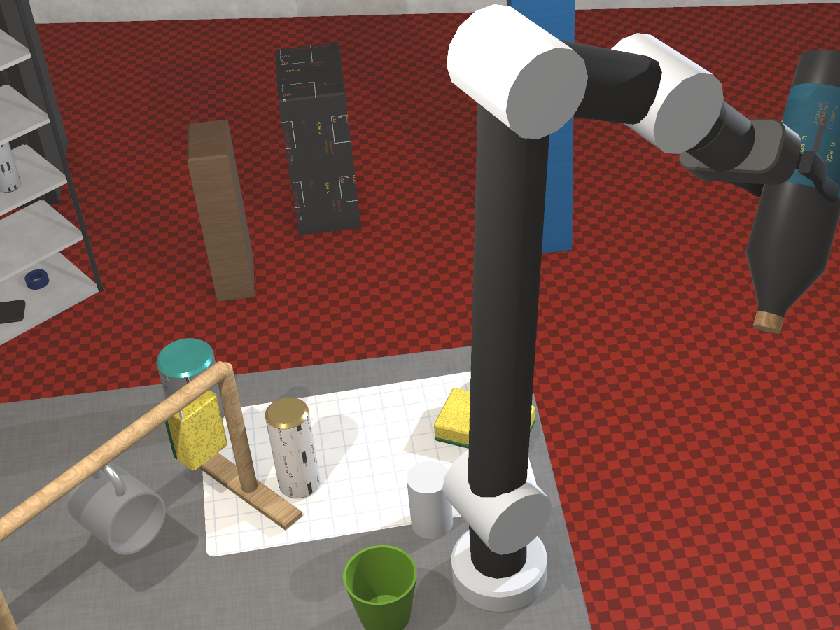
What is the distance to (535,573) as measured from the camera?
1583mm

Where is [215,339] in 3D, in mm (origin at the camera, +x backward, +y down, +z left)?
(-3165, 57, 469)

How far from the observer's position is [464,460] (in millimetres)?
1532

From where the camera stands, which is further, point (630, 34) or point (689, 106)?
point (630, 34)

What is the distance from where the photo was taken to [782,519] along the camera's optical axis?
8.760 feet

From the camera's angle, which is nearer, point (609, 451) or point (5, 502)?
point (5, 502)

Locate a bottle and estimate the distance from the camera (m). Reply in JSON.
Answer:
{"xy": [796, 203], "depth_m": 1.489}

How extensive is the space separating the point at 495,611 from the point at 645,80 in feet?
2.133

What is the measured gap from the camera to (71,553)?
1.695 m

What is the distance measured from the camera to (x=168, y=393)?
5.885 ft

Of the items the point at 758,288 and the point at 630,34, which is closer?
the point at 758,288

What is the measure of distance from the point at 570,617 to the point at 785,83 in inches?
101.50

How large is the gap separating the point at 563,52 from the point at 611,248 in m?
2.196

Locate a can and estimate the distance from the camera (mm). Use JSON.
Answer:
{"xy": [292, 447], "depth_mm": 1672}

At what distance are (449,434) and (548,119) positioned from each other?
2.224 feet

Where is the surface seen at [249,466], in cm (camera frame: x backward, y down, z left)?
(-170.6, 18.7, 21.1)

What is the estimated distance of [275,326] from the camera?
10.454 ft

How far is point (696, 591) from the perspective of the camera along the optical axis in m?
2.556

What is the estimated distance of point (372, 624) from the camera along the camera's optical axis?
1.554 m
